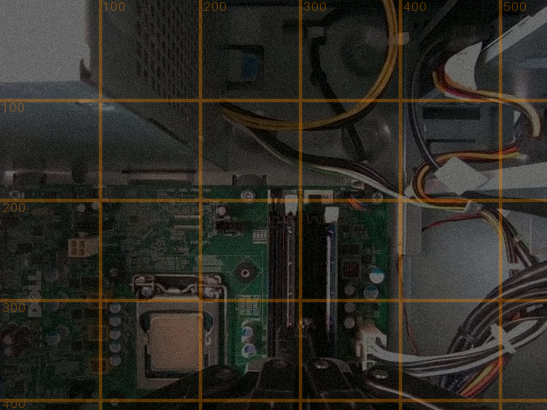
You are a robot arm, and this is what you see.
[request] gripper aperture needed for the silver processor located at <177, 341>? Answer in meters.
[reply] around 0.030 m
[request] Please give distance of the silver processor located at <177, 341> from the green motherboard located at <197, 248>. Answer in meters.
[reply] around 0.053 m
